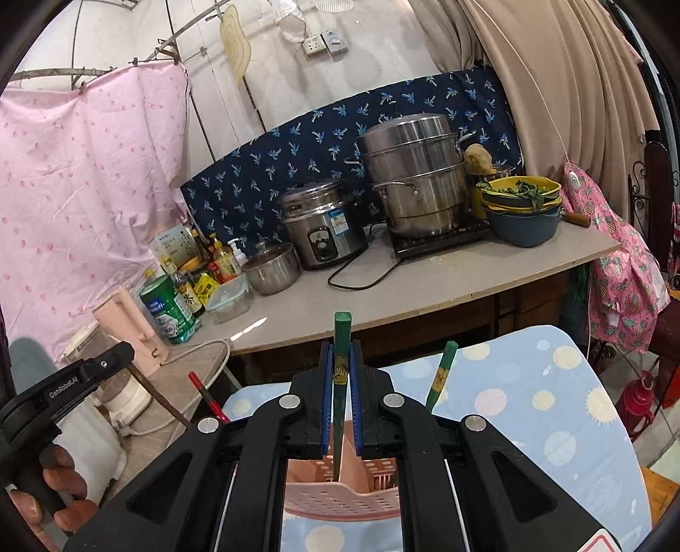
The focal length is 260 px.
Relative to the camera, the spot at pixel column 116, row 294 sits at a depth of 0.476 metres.
The straight-line distance between the red chopstick near column 208, row 397 and the green chopstick near column 341, row 382 is 0.202 metres.
The scene depth at the red chopstick near column 208, row 397 is 0.236 metres.
